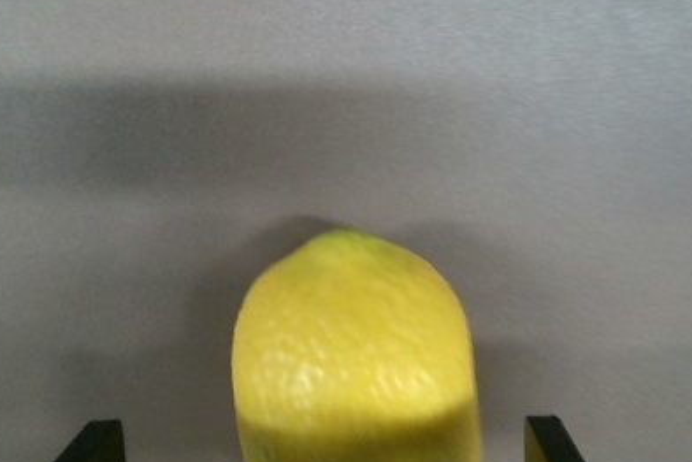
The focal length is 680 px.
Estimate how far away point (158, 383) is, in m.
0.191
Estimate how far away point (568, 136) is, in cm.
17.9
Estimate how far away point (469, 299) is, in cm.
18.6
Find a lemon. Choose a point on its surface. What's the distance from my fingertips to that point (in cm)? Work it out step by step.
Where the fingertips would meet: at (326, 427), depth ≈ 16.4 cm
Lemon: at (353, 375), depth ≈ 13.9 cm
Forward = object depth − fingertip depth = 13.9 − 16.4 = -2.5 cm
Right of the fingertips ≈ 0.7 cm
Down from the fingertips ≈ -2.0 cm
Straight-line distance = √(forward² + right² + down²) = √((-2.5)² + 0.7² + (-2.0)²) = 3.3 cm
